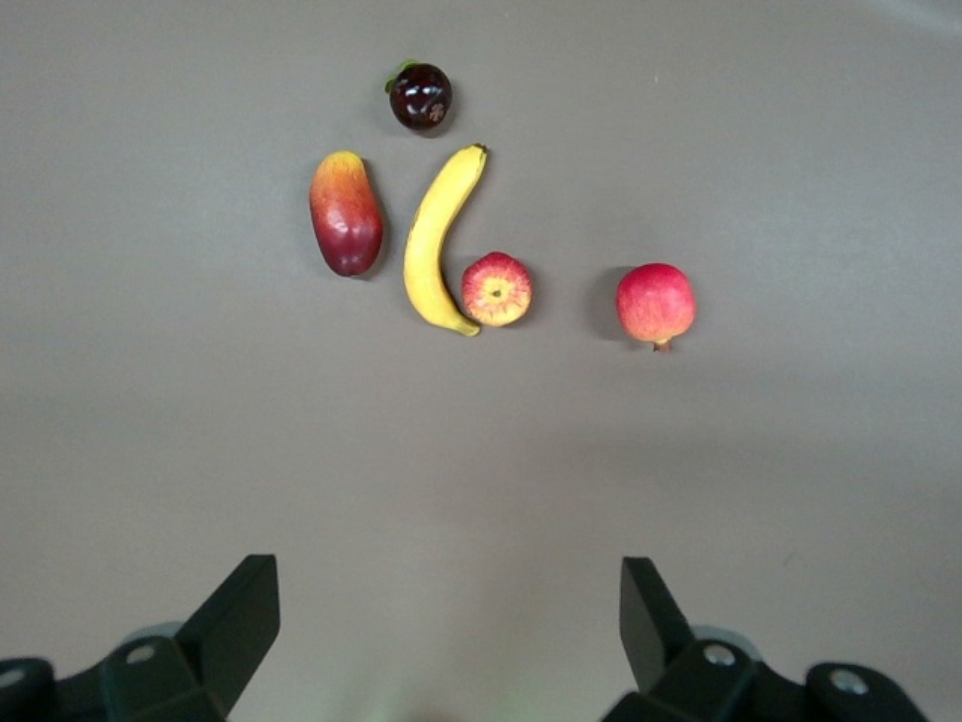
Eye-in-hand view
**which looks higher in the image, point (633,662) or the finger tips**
The finger tips

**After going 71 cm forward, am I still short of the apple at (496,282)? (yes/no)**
No

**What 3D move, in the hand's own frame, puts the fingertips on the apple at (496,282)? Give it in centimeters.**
right: 2.0; up: 10.9; forward: 40.8

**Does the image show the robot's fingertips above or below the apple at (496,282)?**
Below

